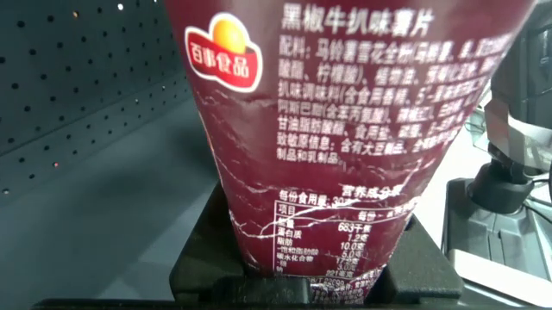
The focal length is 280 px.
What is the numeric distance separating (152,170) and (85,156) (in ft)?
0.27

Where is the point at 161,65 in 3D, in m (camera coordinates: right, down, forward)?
(-0.168, -0.136, 0.407)

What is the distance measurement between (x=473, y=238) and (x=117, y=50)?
1.868 ft

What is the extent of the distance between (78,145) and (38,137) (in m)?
0.05

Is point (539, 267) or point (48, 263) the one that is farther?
point (539, 267)

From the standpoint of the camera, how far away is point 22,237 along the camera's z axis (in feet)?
0.86

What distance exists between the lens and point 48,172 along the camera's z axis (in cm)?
31.1

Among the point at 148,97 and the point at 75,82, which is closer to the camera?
the point at 75,82

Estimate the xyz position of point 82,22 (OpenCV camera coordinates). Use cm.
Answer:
(-19.7, -13.8, 28.1)

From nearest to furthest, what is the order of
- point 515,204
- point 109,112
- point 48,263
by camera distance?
point 48,263 < point 109,112 < point 515,204

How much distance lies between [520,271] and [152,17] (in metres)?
0.61

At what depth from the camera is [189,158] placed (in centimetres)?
39.2

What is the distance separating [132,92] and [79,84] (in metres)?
0.07

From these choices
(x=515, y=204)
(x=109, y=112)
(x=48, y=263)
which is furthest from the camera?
(x=515, y=204)

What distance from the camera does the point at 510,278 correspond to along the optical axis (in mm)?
400

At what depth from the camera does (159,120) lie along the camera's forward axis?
0.43 metres

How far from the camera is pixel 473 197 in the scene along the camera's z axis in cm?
50.1

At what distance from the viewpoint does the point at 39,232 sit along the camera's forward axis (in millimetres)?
268

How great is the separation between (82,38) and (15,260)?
22.1cm

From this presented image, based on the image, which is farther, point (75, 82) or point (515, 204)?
point (515, 204)

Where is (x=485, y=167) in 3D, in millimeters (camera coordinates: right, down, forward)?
(355, 13, 487)

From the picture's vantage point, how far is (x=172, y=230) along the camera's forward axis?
30.4 centimetres

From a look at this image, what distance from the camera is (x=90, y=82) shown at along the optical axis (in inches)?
12.40
